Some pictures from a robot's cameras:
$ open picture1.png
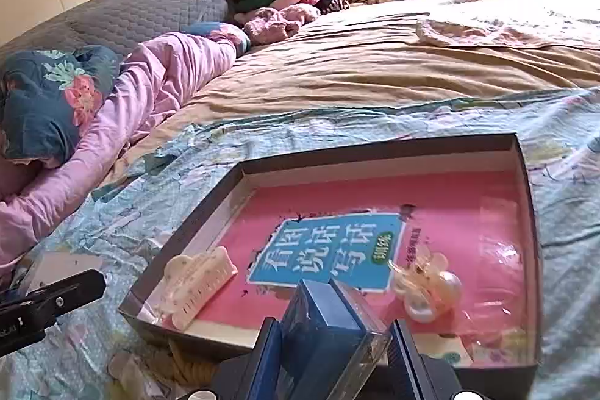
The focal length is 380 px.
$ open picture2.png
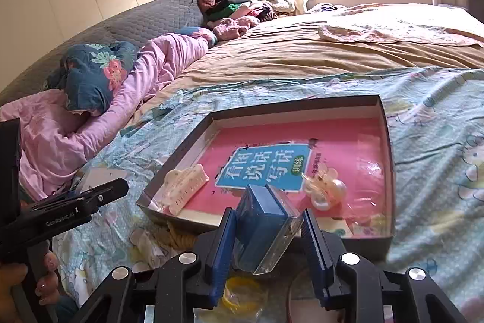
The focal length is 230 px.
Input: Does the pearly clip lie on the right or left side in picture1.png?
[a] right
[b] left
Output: a
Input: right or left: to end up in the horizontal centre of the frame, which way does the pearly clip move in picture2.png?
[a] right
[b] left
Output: b
